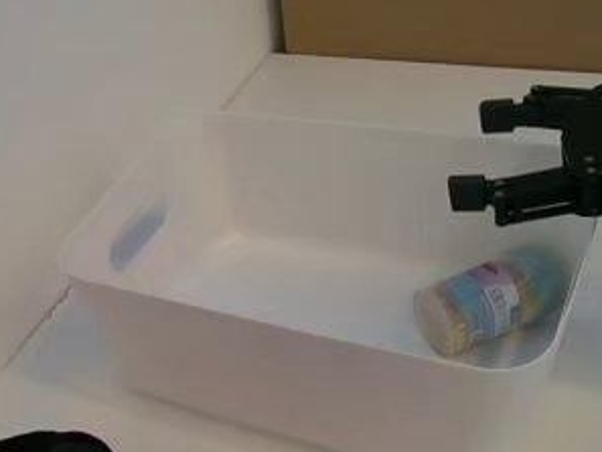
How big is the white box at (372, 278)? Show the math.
Real size ≈ 30.9 cm
Endpoints: (99, 202), (559, 331)
Apparent size = sqrt((559 - 99)^2 + (331 - 202)^2) = 478 px
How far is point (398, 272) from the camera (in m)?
0.594
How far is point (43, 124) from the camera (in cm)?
60.0
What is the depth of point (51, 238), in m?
0.631
